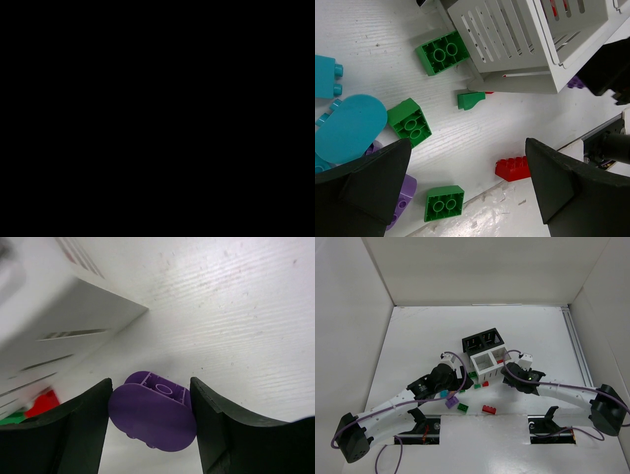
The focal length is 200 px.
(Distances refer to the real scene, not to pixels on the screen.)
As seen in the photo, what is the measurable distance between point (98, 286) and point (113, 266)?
12.3 cm

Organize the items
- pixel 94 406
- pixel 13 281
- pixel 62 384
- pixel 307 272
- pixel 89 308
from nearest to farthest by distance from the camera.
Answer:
1. pixel 13 281
2. pixel 89 308
3. pixel 94 406
4. pixel 307 272
5. pixel 62 384

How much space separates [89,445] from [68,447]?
0.081 feet

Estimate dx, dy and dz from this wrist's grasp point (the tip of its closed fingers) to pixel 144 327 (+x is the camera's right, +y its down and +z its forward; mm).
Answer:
(-8, -47, 37)

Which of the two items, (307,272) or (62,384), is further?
(62,384)

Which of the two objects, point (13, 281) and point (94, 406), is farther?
point (94, 406)

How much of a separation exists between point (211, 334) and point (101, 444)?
0.416ft

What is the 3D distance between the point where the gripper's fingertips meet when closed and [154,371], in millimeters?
43

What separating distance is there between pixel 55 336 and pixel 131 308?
0.201 feet

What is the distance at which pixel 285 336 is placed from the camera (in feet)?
0.558

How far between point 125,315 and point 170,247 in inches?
3.15

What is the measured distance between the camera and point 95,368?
20.0 cm

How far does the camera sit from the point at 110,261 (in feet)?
0.591

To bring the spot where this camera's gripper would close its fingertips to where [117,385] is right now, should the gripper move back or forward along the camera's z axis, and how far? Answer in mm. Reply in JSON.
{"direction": "forward", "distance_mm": 50}

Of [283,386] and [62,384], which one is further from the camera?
[62,384]

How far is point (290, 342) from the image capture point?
170 millimetres

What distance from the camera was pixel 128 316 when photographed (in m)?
0.155

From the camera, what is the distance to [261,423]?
0.061 metres

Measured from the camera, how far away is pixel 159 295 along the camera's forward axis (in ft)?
0.588

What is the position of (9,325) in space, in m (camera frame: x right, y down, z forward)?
(-0.047, -0.010, 0.061)

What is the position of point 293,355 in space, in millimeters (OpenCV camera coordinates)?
(120, -1, 172)

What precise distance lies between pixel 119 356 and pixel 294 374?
6.46 inches

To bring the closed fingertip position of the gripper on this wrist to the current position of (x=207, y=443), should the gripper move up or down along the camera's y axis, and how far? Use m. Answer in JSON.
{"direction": "down", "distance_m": 0.025}

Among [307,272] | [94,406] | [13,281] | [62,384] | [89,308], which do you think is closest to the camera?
[13,281]

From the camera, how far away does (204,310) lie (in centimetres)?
17.6

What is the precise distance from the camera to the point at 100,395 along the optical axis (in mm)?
116

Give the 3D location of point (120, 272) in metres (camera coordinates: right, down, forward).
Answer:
(-0.036, -0.079, 0.180)
